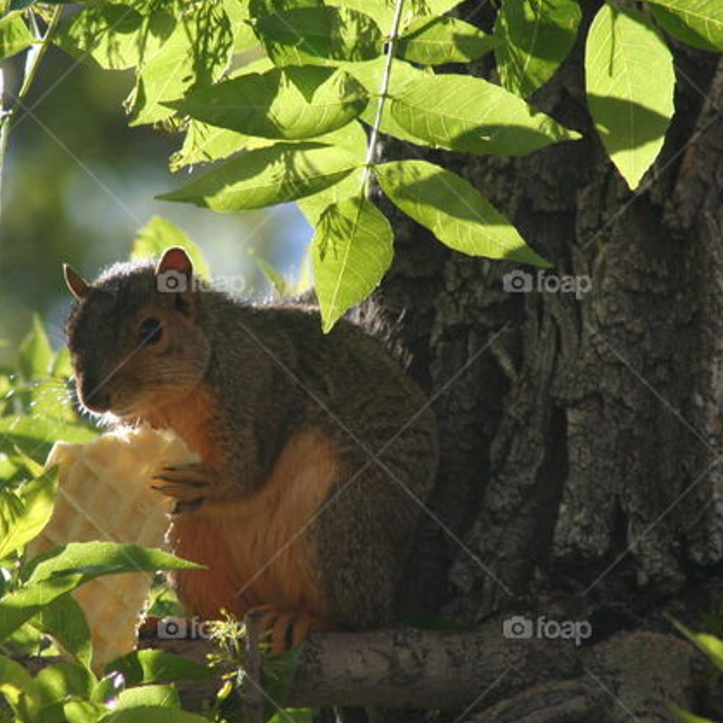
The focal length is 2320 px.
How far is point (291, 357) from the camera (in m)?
1.351
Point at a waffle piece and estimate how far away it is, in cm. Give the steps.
Location: (115, 519)
Edge pixels: (101, 668), (120, 429)
Size in the image = sqrt((120 - 101)**2 + (668 - 429)**2) = 240 px
Real size ~ 13.9 cm
Depth = focal length * real size / size in the image = 2320 * 13.9 / 240 = 134.4 cm
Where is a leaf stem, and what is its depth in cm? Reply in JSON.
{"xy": [384, 80], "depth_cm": 96.1}
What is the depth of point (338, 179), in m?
0.955
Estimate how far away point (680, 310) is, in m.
1.189
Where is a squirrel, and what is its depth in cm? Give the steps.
Location: (262, 445)
Edge pixels: (113, 268), (393, 618)
Size in the image = sqrt((393 - 113)**2 + (618 - 268)**2) = 448 px
Real size ~ 25.2 cm
Depth = focal length * real size / size in the image = 2320 * 25.2 / 448 = 130.5 cm
